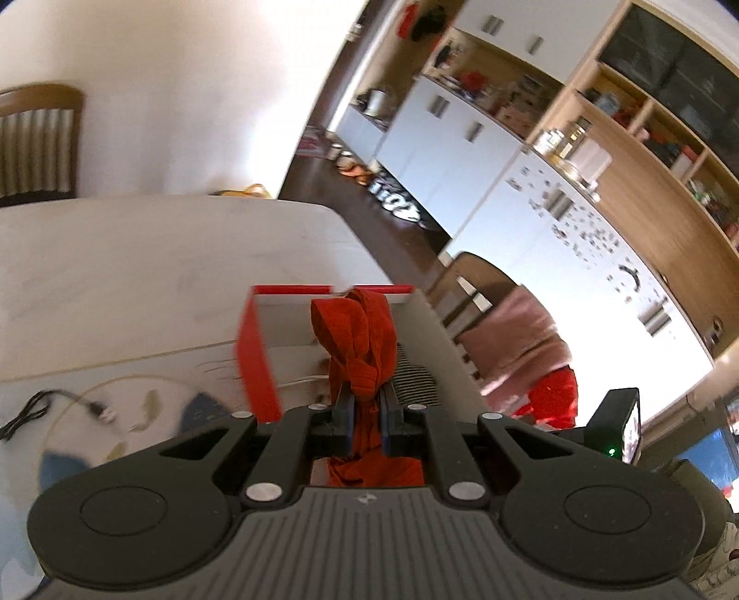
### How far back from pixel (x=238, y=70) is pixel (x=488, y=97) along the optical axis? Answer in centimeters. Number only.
112.7

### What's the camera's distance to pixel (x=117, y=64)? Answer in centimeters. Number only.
61.7

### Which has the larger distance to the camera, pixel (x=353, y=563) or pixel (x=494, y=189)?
pixel (x=494, y=189)

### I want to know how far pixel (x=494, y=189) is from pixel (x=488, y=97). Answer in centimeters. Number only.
80.6

